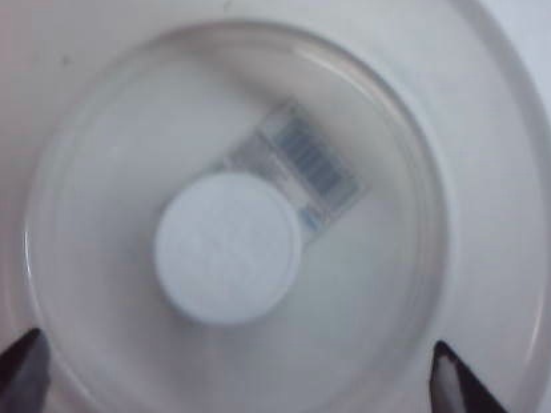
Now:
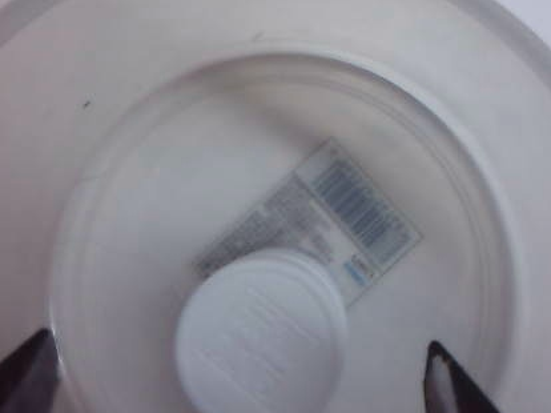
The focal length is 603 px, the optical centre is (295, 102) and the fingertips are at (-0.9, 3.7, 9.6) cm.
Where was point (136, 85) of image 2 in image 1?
[115, 42]
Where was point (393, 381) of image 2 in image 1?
[341, 307]
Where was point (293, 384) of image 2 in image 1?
[257, 280]
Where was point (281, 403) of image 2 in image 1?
[245, 295]
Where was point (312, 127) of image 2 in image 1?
[274, 88]
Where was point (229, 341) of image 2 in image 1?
[201, 243]
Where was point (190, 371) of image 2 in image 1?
[167, 265]
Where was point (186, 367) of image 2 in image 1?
[163, 262]
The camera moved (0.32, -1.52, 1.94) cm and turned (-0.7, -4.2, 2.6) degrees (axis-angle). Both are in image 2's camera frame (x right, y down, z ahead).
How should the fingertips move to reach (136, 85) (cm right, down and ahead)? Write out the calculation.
Match in image 1: (115, 42)
Lens distortion: small
With the camera's turn undone = (115, 42) rotated by (0.7, 4.2, -2.6) degrees = (159, 43)
Parallax in y = 43 − 85 = -42 px
Pixels from centre = 43 − 102 = -59 px
Depth = (focal length × move down − pixels from centre × move ahead) / parallax = (603 × (-1.52) − (-59) × 1.94) / (-42) = (-916.56 − (-114.46)) / (-42) = -802.1 / (-42) = 19.1 cm
Right of the camera = (x − centre x) × depth / focal length = (136 − 295) × 19.1 / 603 = -5.0 cm
Down from the camera = (y − centre y) × depth / focal length = (85 − 102) × 19.1 / 603 = -0.5 cm
Offset = (right, down, depth) − fingertips = (-5.0, -0.5, 19.1) − (-0.9, 3.7, 9.6) = (-4.1, -4.2, 9.5) cm
Between the fingers? no
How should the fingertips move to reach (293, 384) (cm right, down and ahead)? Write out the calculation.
Match in image 1: (257, 280)
Lens distortion: small
With the camera's turn undone = (257, 280) rotated by (0.7, 4.2, -2.6) degrees = (309, 272)
Parallax in y = 272 − 384 = -112 px
Pixels from centre = 272 − 102 = 170 px
Depth = (focal length × move down − pixels from centre × move ahead) / parallax = (603 × (-1.52) − 170 × 1.94) / (-112) = (-916.56 − 329.8) / (-112) = -1246.36 / (-112) = 11.1 cm
Right of the camera = (x − centre x) × depth / focal length = (293 − 295) × 11.1 / 603 = 0.0 cm
Down from the camera = (y − centre y) × depth / focal length = (384 − 102) × 11.1 / 603 = 5.2 cm
Offset = (right, down, depth) − fingertips = (0.0, 5.2, 11.1) − (-0.9, 3.7, 9.6) = (0.9, 1.5, 1.5) cm
Between the fingers? no
